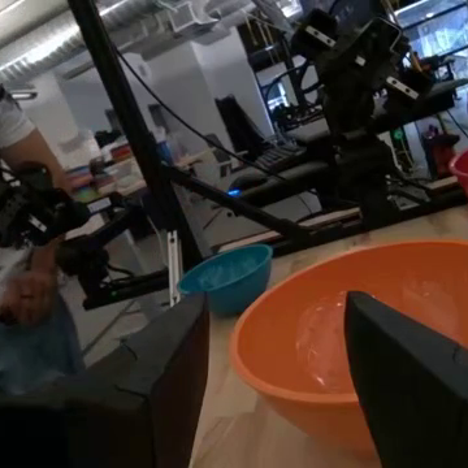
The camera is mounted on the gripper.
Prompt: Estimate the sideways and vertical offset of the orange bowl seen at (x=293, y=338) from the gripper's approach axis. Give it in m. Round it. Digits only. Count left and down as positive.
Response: [-0.04, 0.15]

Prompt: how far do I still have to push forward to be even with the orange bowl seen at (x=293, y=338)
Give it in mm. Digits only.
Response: 210

